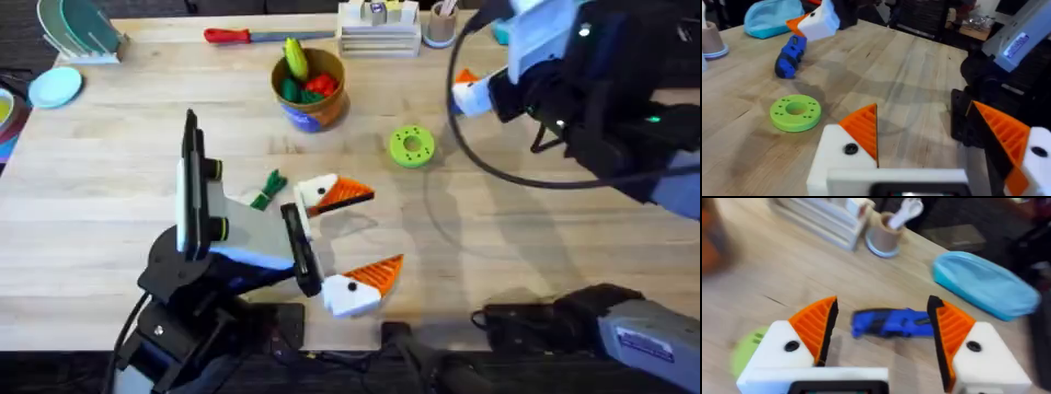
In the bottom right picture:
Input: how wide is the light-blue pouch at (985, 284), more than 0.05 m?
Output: Yes.
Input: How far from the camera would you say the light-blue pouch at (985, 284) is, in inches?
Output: 16.9 in.
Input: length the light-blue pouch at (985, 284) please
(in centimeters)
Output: 24.2 cm.
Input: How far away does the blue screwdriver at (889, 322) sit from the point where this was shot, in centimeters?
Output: 33.8 cm.
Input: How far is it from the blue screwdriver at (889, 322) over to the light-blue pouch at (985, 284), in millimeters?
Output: 240 mm.
